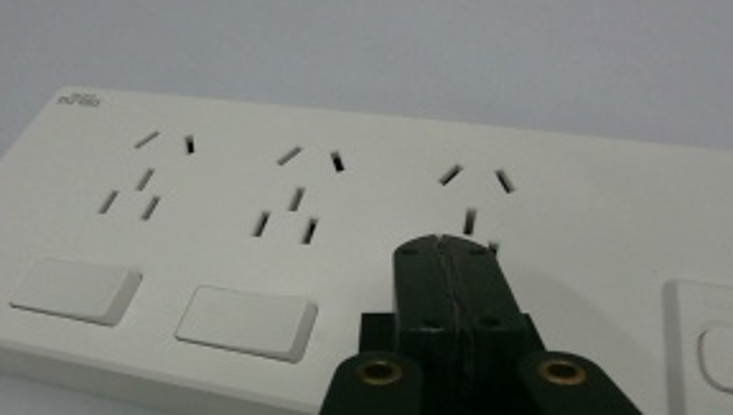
Taking depth into account, what's the distance between point (296, 383) and point (726, 268)? Measure in m.
=> 0.095m
Looking at this photo, what's the depth of point (614, 82)? Measure in m.
=> 0.192m
In terms of depth, which comes first from the camera: point (296, 383) or point (525, 319)?
=> point (525, 319)
Which is farther away in this picture, point (551, 108) or point (342, 131)?
=> point (551, 108)
What's the distance from my viewpoint to point (726, 268)? Measure in m.
=> 0.115m
